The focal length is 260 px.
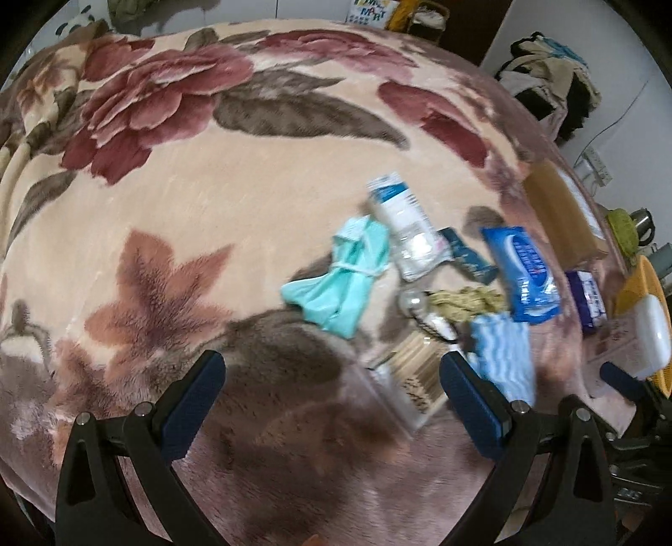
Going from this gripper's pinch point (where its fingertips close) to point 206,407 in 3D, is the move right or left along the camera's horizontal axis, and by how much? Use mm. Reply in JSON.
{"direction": "left", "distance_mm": 52}

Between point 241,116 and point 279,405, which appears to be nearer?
point 279,405

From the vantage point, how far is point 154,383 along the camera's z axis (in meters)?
0.156

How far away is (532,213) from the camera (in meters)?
0.309

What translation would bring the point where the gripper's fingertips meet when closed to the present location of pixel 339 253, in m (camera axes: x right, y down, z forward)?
(0.003, -0.053, 0.046)

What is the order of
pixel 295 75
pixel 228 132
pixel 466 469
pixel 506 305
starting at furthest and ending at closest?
pixel 295 75
pixel 228 132
pixel 506 305
pixel 466 469

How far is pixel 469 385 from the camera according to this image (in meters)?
0.081

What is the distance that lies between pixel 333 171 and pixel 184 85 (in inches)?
15.81

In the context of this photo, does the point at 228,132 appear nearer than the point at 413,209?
No

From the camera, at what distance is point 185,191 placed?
0.804 feet

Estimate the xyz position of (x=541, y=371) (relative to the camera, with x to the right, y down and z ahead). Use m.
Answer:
(0.229, 0.102, 0.208)

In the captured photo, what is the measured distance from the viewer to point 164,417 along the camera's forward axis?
0.060 m

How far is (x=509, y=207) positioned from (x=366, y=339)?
0.280 meters

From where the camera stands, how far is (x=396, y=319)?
0.676 feet

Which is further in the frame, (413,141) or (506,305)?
(413,141)

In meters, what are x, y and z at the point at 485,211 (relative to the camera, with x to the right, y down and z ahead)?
(0.185, -0.085, 0.274)

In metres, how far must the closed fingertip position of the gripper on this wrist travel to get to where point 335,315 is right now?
0.046

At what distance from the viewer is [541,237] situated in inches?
11.27

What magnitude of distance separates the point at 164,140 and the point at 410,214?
1.171 feet

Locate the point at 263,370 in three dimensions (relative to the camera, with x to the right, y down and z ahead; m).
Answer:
(-0.051, 0.064, 0.173)

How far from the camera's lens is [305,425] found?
0.565ft

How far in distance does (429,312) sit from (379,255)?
62 millimetres

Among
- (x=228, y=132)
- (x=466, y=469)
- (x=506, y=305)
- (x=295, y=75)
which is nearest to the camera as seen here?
(x=466, y=469)

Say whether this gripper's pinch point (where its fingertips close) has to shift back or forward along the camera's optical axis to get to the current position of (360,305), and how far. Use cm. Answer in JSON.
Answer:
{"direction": "forward", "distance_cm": 4.7}

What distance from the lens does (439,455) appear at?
17.1 cm

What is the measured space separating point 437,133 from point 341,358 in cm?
33.6

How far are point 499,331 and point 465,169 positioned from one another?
0.224m
